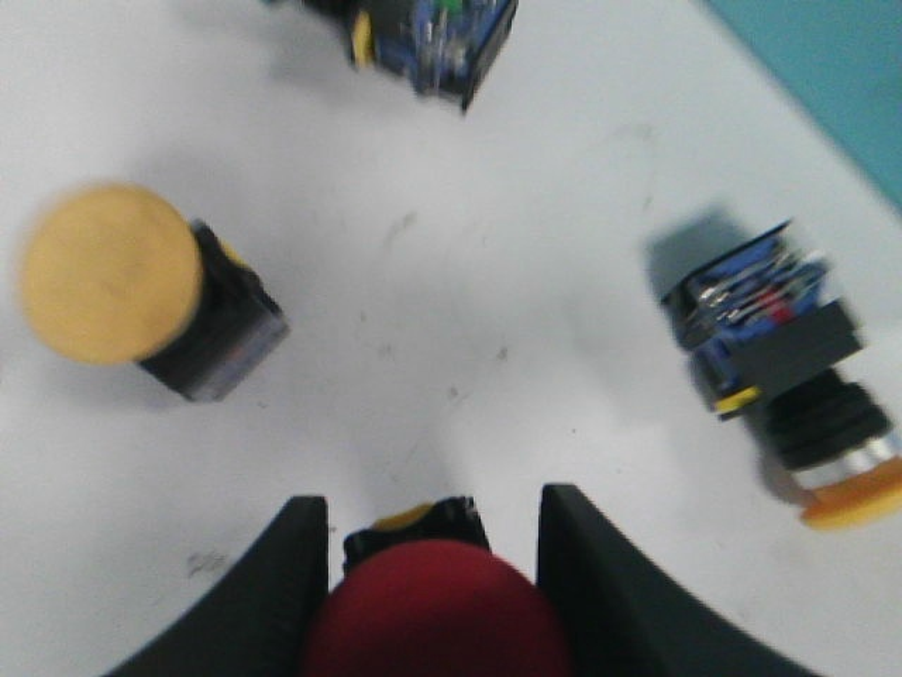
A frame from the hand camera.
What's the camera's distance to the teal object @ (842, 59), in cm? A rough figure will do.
19 centimeters
